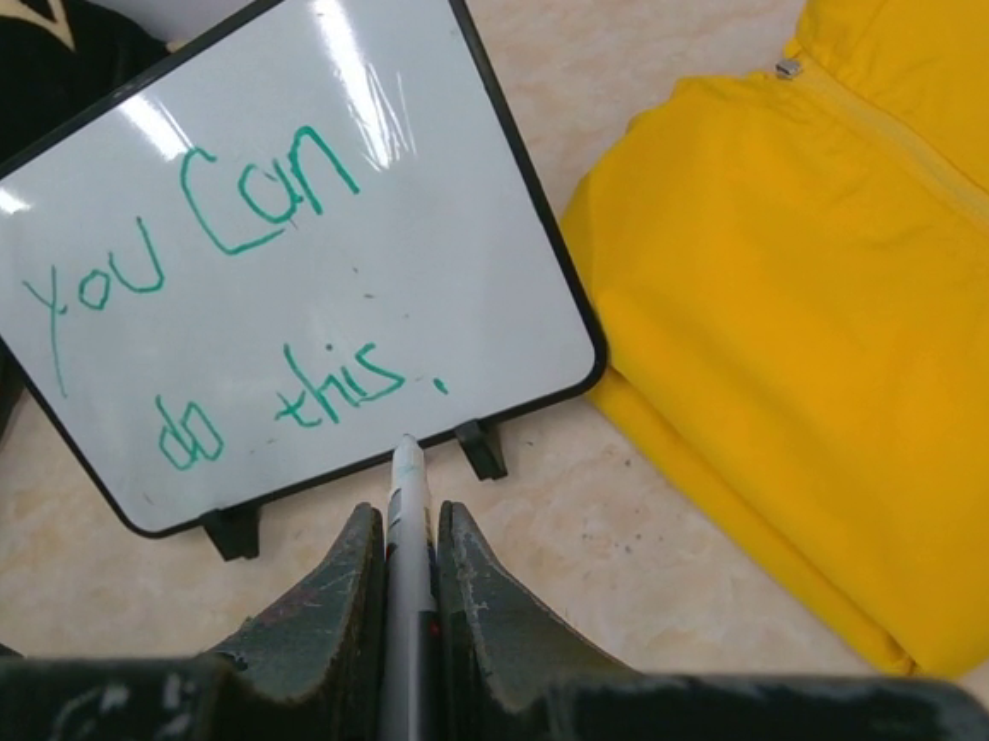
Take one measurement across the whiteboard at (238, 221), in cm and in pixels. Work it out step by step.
Physical span ≈ 21.0 cm
Opposite edges: (171, 60), (344, 472)
Apparent span = √((344 - 171)² + (472 - 60)²) = 447 px
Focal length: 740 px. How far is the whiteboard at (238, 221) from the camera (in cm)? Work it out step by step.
Depth = focal length · physical span / apparent span = 740 · 21.0 / 447 = 34.8 cm
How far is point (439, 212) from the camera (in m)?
0.325
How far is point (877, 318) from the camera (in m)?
0.303
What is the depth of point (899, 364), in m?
0.293
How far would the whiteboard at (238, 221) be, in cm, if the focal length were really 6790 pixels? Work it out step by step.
Depth = focal length · physical span / apparent span = 6790 · 21.0 / 447 = 319.0 cm
